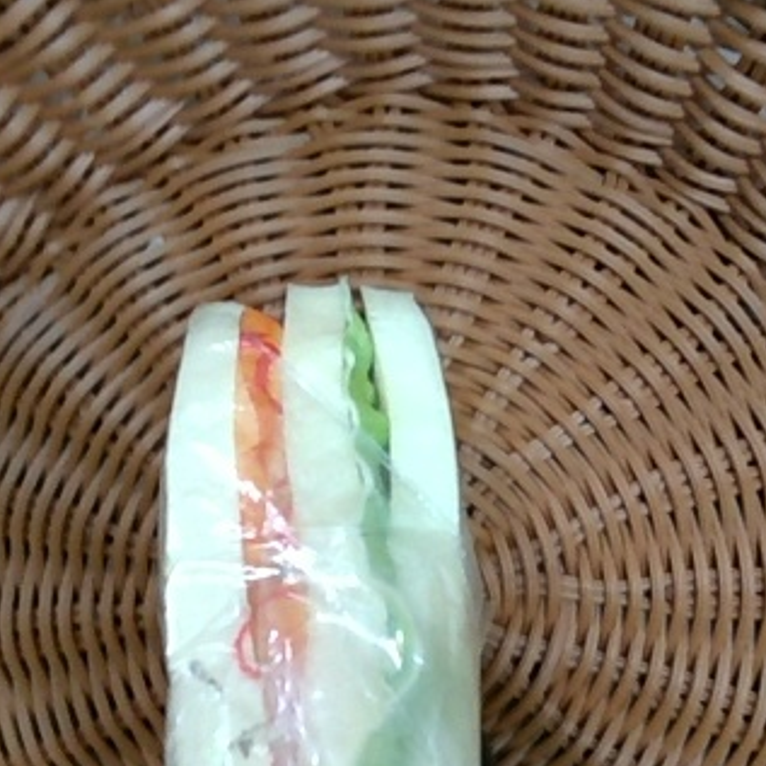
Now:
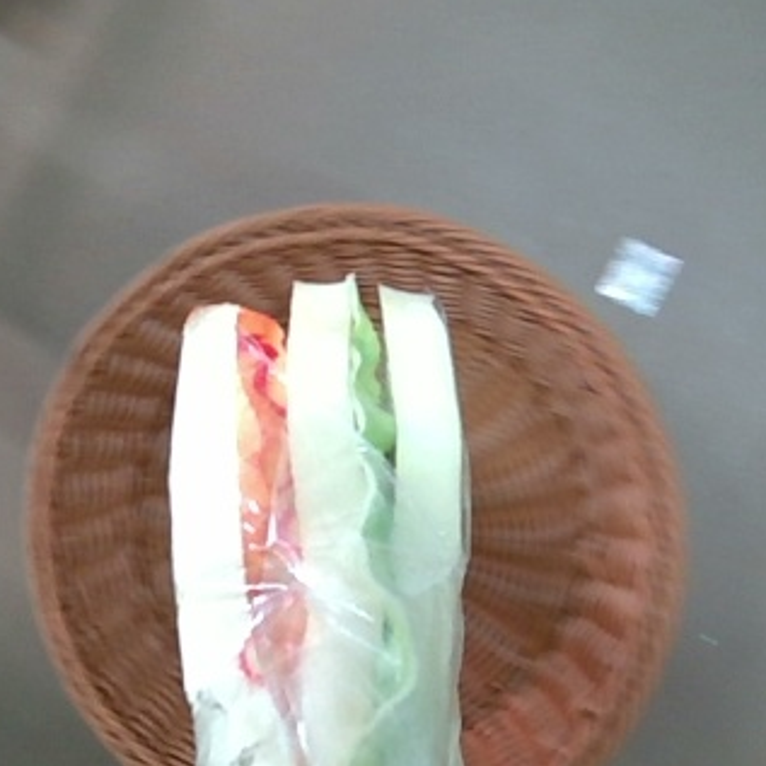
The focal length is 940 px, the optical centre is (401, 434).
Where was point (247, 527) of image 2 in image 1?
moved
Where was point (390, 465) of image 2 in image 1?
moved
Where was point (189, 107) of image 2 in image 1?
out of view
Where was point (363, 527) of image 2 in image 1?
moved
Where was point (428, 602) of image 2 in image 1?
moved
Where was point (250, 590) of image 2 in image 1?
moved
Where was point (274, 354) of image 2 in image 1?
moved
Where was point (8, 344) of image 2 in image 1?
out of view
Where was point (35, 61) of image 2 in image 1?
out of view
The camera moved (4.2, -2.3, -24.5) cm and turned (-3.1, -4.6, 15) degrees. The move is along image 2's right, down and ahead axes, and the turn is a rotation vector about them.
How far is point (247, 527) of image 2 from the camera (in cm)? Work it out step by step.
In image 1: it moved, so can't triangulate
Depth by eye: about 13.6 cm
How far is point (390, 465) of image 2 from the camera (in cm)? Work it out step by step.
In image 1: it moved, so can't triangulate
Depth by eye: about 14.6 cm
